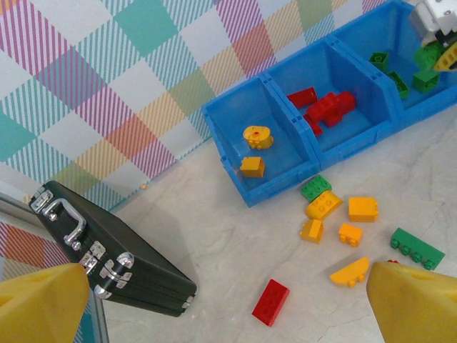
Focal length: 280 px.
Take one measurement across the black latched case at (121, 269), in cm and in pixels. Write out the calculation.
True size: about 33.8 cm
Edges: (34, 194), (176, 316)
Size in pixels = sqrt((176 - 34)^2 + (316 - 194)^2) = 187 px
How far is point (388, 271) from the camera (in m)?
0.082
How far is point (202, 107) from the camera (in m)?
0.618
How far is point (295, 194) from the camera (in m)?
0.546
